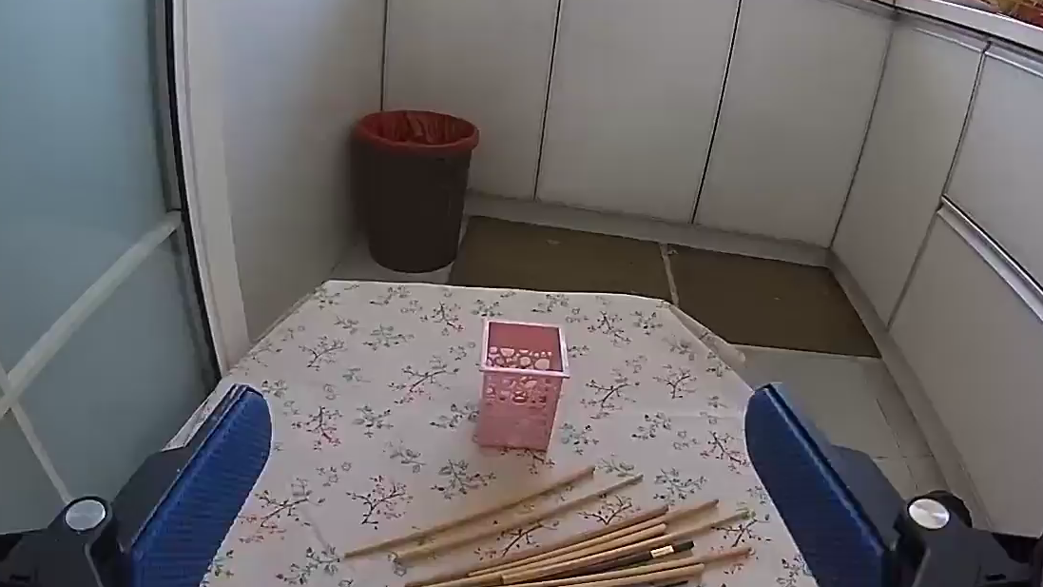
how long the pink perforated plastic holder is, in centimetres? Number only. 11.7
Can you tell whether the pink perforated plastic holder is broader than 9.6 cm? no
Say the depth of the pink perforated plastic holder. In centimetres, please. Number only. 48.1
The pink perforated plastic holder at pixel <524, 373> is how far from the wooden chopstick at pixel <577, 477>, in centimetres? Number only. 11.6
